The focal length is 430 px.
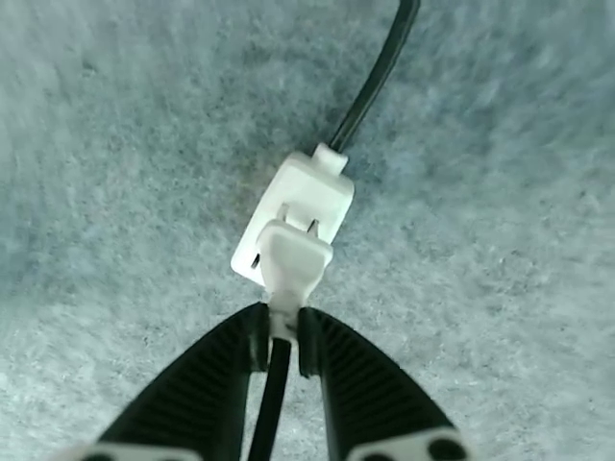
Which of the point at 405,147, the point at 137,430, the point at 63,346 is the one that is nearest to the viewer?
the point at 137,430

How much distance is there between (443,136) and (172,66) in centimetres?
9.1

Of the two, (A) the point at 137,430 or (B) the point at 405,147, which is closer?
(A) the point at 137,430

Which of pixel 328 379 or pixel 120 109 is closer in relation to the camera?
pixel 328 379

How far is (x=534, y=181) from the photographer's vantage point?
145 mm

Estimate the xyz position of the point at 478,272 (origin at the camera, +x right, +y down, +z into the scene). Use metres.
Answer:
(0.060, 0.016, 0.165)

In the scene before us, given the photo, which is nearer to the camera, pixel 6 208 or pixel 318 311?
pixel 318 311

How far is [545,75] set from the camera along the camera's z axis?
13.0 centimetres

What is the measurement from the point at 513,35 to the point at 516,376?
0.137 m

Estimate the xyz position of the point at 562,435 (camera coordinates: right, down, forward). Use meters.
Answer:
(0.113, 0.095, 0.202)

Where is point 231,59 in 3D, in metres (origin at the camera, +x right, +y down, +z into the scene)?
(-0.028, -0.054, 0.137)

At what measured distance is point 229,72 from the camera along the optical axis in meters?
0.139

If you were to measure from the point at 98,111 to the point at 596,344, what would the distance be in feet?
0.684

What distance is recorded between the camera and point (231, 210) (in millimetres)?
163

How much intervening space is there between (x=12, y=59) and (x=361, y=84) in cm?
11.7

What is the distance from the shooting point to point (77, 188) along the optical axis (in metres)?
0.166

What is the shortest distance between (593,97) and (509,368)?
0.113 meters

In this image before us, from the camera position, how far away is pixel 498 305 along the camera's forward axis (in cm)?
17.1

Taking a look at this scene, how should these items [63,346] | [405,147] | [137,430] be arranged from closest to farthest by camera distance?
1. [137,430]
2. [405,147]
3. [63,346]

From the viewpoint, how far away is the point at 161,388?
0.089 meters

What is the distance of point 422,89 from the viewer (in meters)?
0.136

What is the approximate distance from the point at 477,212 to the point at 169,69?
0.114 metres

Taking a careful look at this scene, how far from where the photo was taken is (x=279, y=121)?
0.476 ft
